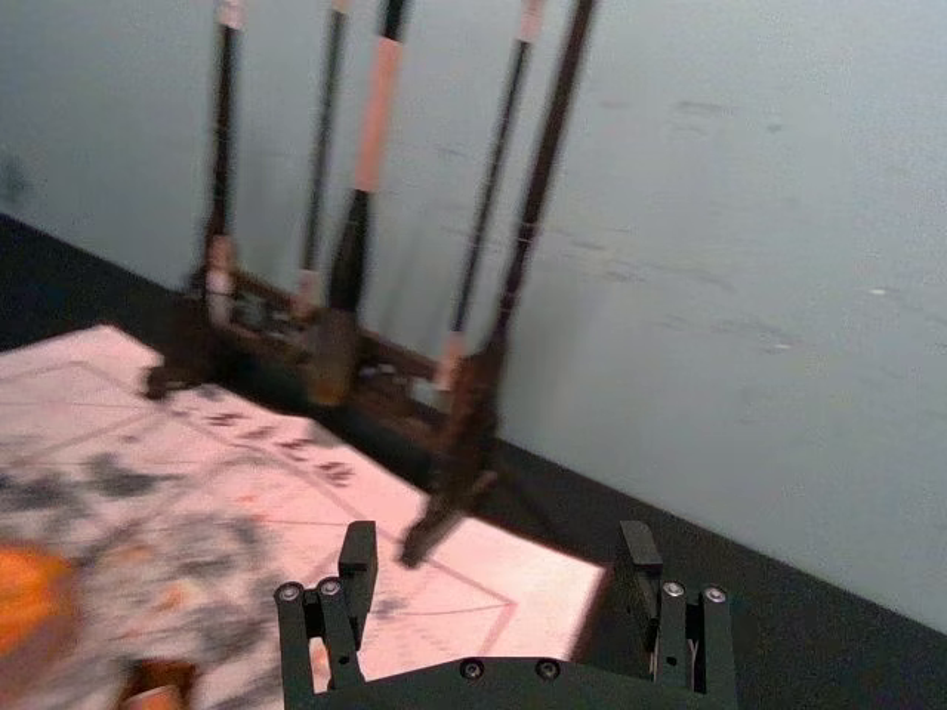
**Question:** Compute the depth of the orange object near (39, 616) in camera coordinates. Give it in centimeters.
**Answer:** 25.6 cm

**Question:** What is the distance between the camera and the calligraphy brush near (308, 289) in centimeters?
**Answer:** 39.0 cm

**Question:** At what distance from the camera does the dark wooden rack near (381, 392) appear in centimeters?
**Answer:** 39.1 cm

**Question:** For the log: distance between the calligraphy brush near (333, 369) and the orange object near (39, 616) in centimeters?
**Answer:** 19.0 cm

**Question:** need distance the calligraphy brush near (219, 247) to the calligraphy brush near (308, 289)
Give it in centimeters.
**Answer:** 8.5 cm

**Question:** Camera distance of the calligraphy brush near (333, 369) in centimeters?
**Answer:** 37.3 cm

